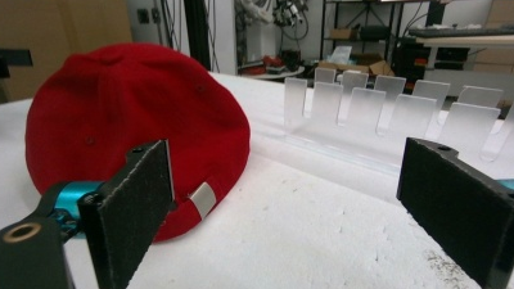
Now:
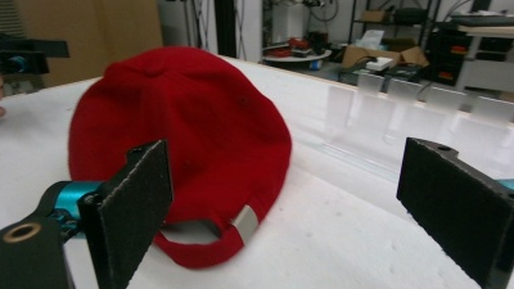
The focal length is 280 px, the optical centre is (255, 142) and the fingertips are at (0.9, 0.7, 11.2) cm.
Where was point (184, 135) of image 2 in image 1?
[141, 119]
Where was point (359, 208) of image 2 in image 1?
[314, 184]
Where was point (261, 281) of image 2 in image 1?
[217, 249]
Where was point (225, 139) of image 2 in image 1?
[183, 124]
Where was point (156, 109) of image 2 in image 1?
[112, 94]
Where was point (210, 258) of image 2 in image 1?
[167, 230]
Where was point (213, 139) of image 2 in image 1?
[172, 124]
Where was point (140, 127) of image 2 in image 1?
[99, 115]
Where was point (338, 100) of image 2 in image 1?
[294, 91]
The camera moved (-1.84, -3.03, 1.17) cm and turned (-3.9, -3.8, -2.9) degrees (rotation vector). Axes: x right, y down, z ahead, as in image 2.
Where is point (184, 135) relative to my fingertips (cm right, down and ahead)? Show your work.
In image 1: (141, 119)
Lens distortion: small
Without the rotation = (141, 119) rotated by (3.9, 3.8, 2.9) degrees = (163, 95)
Disparity in y = 95 - 135 = -40 px
Pixels from centre = 95 - 142 = -47 px
Depth = (focal length × move down - pixels from centre × move ahead) / disparity = (280 × (-3.03) - (-47) × 1.17) / (-40) = (-848.4 - (-54.99)) / (-40) = -793.41 / (-40) = 19.8 cm
Right of the camera = (x - centre x) × depth / focal length = (184 - 255) × 19.8 / 280 = -5.0 cm
Down from the camera = (y - centre y) × depth / focal length = (135 - 142) × 19.8 / 280 = -0.5 cm
From the fingertips = (right, down, depth) - fingertips = (-5.0, -0.5, 19.8) - (0.9, 0.7, 11.2) = (-5.9, -1.2, 8.6) cm
Between the fingers? no
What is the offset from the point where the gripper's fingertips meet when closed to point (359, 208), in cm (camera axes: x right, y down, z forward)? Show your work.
In image 1: (314, 184)
Lens distortion: small
Without the rotation = (314, 184) rotated by (3.9, 3.8, 2.9) degrees = (331, 169)
Disparity in y = 169 - 208 = -39 px
Pixels from centre = 169 - 142 = 27 px
Depth = (focal length × move down - pixels from centre × move ahead) / disparity = (280 × (-3.03) - 27 × 1.17) / (-39) = (-848.4 - 31.59) / (-39) = -879.99 / (-39) = 22.6 cm
Right of the camera = (x - centre x) × depth / focal length = (359 - 255) × 22.6 / 280 = 8.4 cm
Down from the camera = (y - centre y) × depth / focal length = (208 - 142) × 22.6 / 280 = 5.3 cm
From the fingertips = (right, down, depth) - fingertips = (8.4, 5.3, 22.6) - (0.9, 0.7, 11.2) = (7.5, 4.6, 11.4) cm
Between the fingers? no
